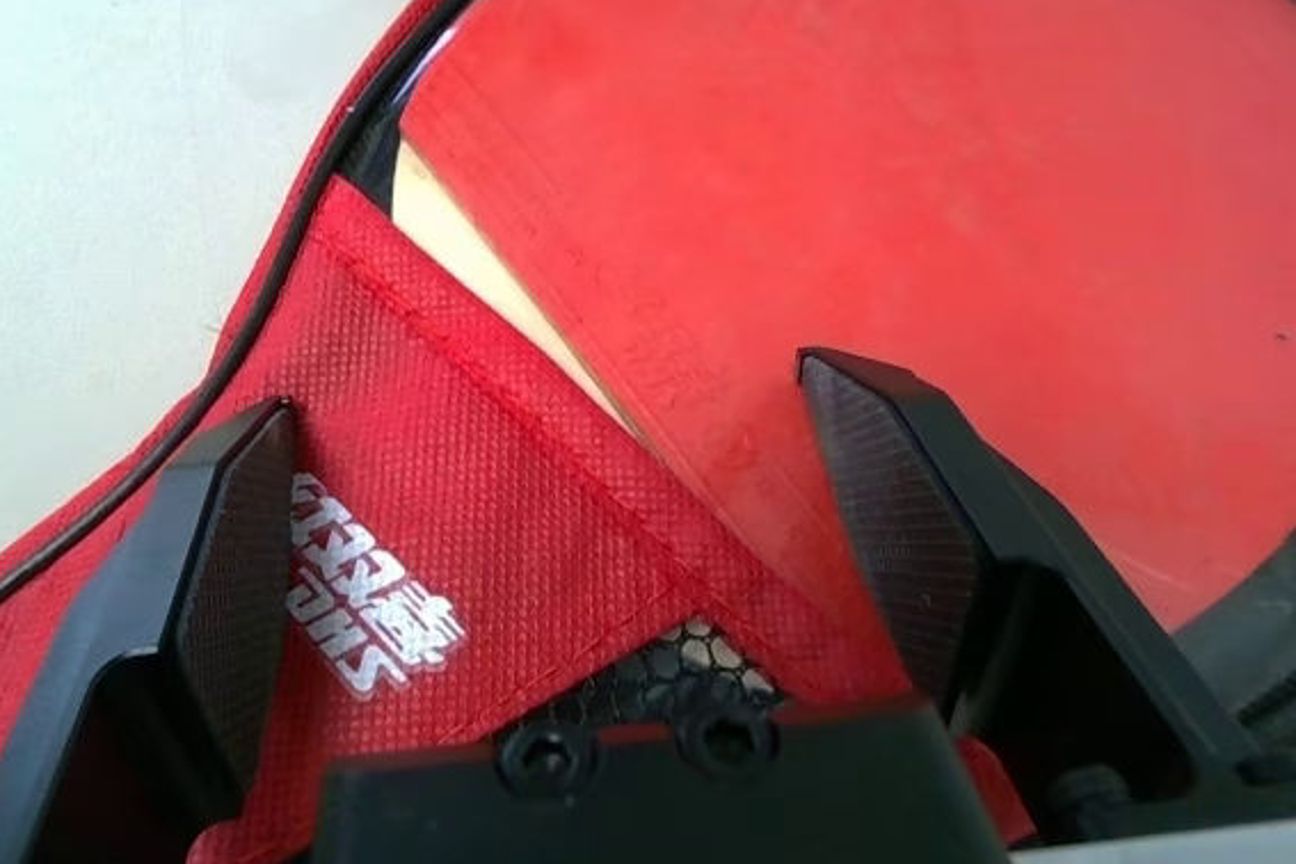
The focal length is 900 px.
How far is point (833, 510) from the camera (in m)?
0.115
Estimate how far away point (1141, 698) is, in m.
0.067
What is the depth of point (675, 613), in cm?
10.8
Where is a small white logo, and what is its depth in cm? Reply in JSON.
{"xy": [373, 622], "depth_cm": 10.6}
